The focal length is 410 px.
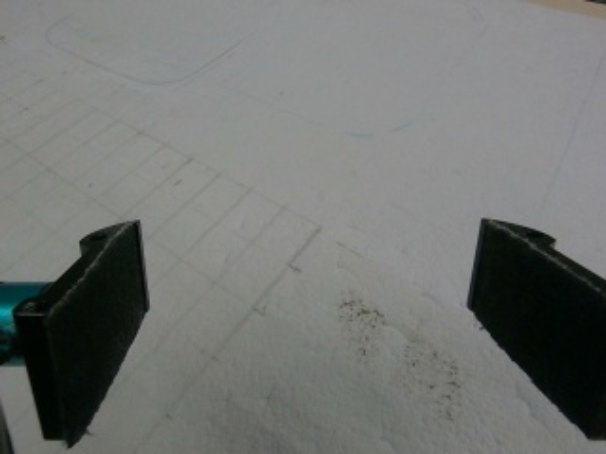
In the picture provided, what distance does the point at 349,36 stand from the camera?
0.933 ft

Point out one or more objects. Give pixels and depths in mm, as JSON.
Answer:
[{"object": "white gridded mat", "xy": [290, 114], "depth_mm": 231}]

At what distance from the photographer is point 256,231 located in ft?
0.59

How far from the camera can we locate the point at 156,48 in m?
0.28

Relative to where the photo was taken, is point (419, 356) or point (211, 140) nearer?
point (419, 356)

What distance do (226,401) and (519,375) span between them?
0.324ft

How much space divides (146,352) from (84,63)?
0.22 metres

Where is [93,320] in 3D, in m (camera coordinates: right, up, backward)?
(-0.039, -0.018, -0.073)

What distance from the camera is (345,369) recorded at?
144 millimetres

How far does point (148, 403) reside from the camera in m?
0.13

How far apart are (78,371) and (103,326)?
0.01 m

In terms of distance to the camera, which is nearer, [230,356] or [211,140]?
[230,356]

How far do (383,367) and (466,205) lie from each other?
87 millimetres

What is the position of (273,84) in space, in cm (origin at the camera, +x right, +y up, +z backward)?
(-1.8, 8.7, -24.9)

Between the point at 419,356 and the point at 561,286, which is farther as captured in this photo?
the point at 419,356

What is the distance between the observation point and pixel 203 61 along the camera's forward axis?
0.869 ft

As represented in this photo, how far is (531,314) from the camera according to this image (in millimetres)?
85

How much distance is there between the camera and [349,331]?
152 mm
